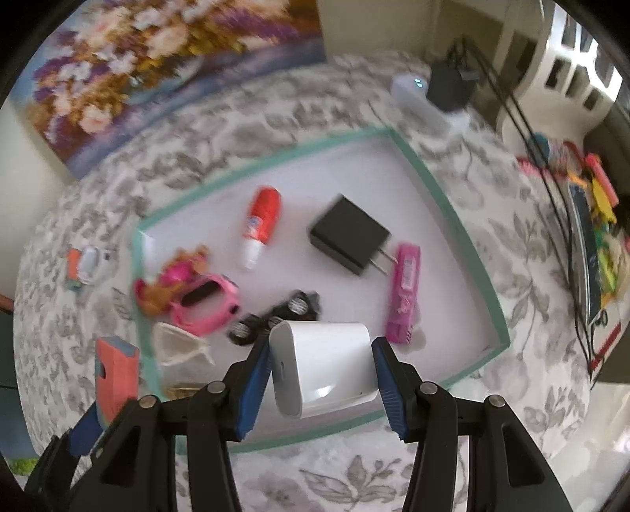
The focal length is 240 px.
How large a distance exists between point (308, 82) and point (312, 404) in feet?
1.31

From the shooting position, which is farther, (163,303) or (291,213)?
(291,213)

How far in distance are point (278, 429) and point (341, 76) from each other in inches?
17.85

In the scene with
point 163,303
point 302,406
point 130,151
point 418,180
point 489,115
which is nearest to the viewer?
point 302,406

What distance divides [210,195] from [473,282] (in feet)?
0.84

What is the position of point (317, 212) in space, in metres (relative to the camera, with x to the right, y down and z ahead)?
(-0.001, -0.058, 0.212)

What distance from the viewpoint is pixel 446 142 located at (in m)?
0.23

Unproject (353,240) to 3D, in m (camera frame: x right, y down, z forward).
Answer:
(0.025, -0.027, 0.173)

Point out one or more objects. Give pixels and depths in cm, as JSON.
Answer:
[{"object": "pink case", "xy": [405, 291], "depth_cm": 17.6}, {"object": "pink watch", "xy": [207, 303], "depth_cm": 19.7}, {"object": "red-capped bottle", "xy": [261, 224], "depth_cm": 19.2}, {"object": "black plug adapter", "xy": [350, 240], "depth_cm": 17.3}, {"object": "white charger block", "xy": [324, 366], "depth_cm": 9.6}]

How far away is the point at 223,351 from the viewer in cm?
18.7

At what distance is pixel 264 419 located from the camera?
0.17 metres

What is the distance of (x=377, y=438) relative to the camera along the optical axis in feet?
0.52

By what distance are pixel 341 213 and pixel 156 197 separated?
0.24m

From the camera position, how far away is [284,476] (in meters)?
0.15

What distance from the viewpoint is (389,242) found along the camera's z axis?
0.20m

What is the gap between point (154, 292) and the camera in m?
0.17

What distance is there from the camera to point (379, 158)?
0.22m

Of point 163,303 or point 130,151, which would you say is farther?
point 130,151
